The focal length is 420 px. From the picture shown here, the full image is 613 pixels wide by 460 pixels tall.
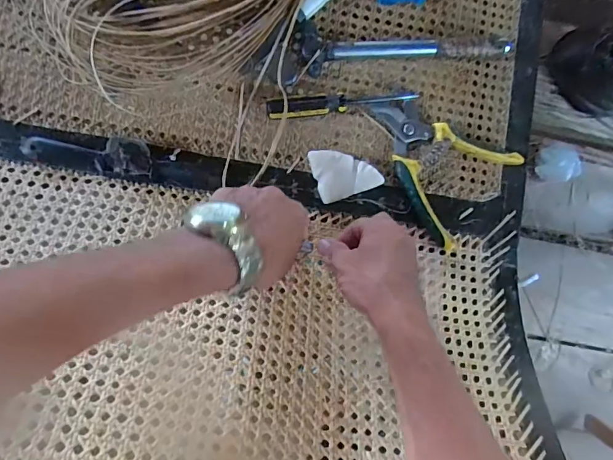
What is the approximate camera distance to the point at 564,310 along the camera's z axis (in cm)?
128.3

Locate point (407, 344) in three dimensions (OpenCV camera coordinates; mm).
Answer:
(75, 85, 310)

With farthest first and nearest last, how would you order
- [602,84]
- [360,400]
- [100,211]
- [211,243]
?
[602,84]
[100,211]
[360,400]
[211,243]

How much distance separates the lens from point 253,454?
335 millimetres

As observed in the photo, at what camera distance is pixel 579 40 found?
1252 mm

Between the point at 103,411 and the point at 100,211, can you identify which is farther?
the point at 100,211

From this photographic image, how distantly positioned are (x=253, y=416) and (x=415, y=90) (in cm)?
38.8

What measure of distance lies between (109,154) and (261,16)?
8.74 inches

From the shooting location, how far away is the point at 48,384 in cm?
33.7

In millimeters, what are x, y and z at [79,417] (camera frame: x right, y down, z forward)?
(-178, 147, 328)

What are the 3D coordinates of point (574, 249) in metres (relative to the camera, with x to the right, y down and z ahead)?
(0.821, 0.061, 1.283)

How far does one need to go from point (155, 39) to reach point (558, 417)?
1.439 m

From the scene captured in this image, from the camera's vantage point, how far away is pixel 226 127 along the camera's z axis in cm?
46.1

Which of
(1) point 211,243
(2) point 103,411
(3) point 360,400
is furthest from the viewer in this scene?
(3) point 360,400

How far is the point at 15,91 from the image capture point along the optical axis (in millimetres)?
440

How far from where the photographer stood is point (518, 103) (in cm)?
49.8

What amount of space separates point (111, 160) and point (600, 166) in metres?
1.393

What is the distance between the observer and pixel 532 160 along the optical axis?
1.291 metres

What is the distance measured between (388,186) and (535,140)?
1023 mm

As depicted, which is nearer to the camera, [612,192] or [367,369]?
[367,369]

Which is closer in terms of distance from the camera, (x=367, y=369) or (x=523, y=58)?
(x=367, y=369)

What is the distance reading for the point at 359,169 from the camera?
0.456m

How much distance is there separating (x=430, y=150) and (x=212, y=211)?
280 mm
